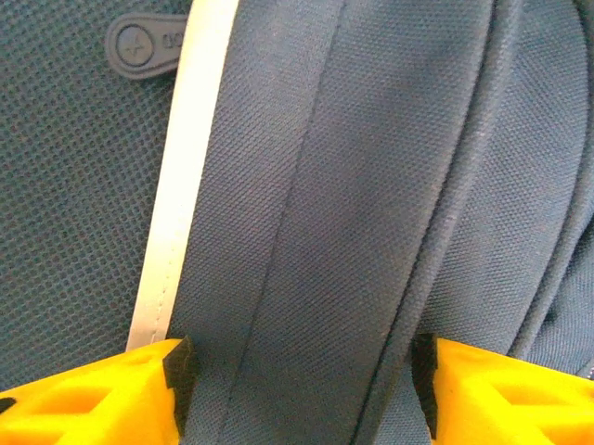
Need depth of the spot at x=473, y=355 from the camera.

78 millimetres

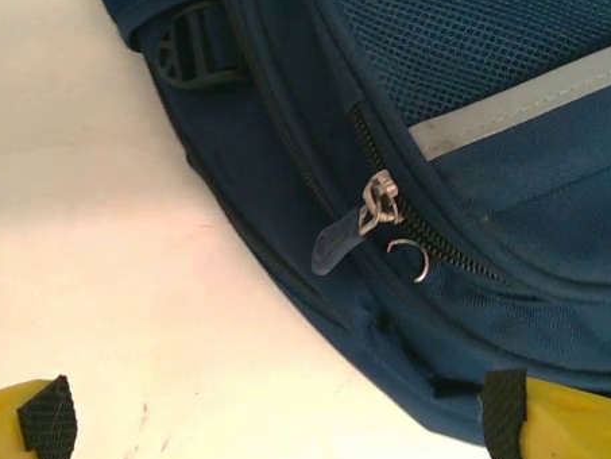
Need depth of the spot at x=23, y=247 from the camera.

218 millimetres

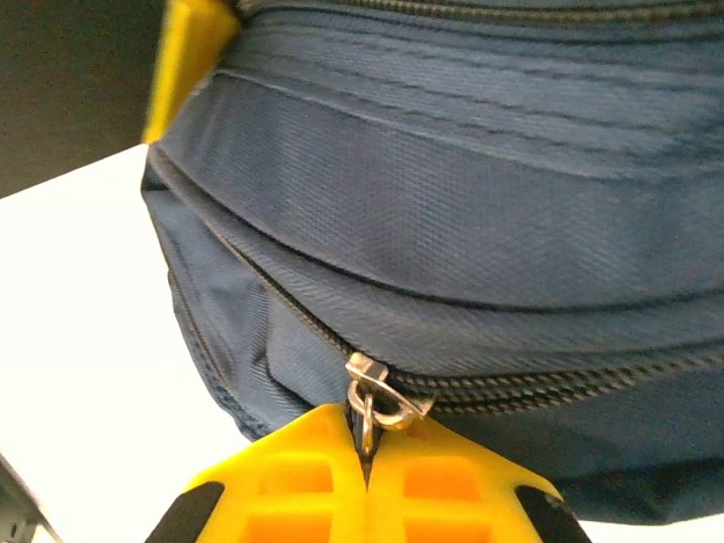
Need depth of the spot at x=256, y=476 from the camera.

65 millimetres

